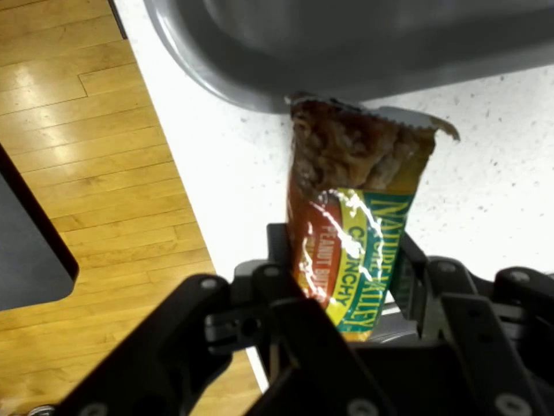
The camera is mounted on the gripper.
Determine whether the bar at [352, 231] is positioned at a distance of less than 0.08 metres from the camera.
nope
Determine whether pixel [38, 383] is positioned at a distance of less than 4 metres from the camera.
yep
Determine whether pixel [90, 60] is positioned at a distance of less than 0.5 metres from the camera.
nope
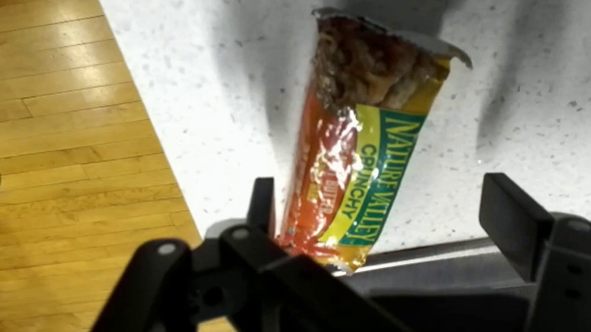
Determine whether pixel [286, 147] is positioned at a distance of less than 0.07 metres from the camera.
nope
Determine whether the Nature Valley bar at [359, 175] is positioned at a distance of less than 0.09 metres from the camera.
nope
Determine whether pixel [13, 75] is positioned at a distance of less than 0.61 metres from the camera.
nope
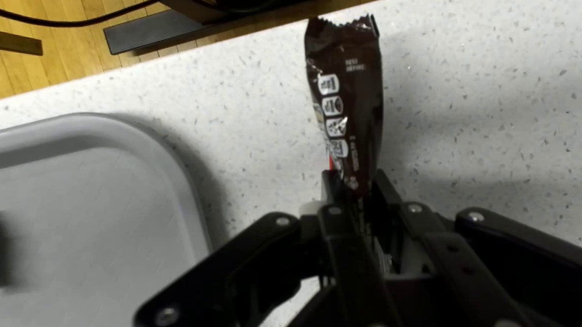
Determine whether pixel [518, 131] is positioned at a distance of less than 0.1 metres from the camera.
nope
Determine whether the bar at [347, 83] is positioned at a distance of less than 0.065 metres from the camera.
nope
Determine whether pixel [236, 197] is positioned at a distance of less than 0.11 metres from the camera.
nope
